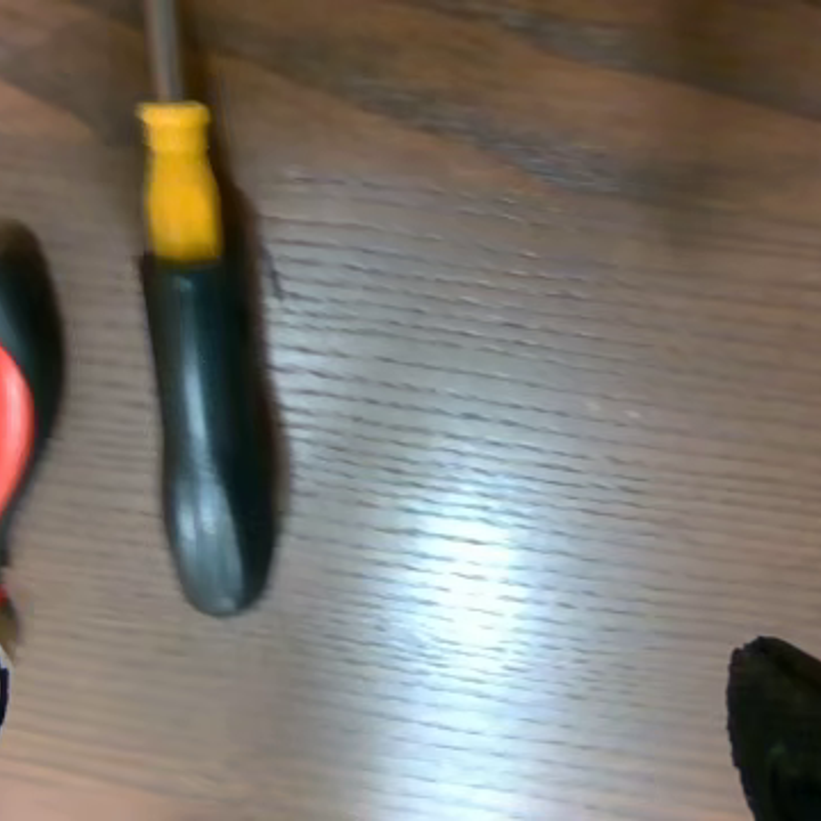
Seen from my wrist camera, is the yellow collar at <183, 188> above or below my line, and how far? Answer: 5.2 cm up
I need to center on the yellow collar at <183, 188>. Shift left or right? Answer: Left
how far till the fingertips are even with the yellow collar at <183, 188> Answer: Roughly 5.4 cm
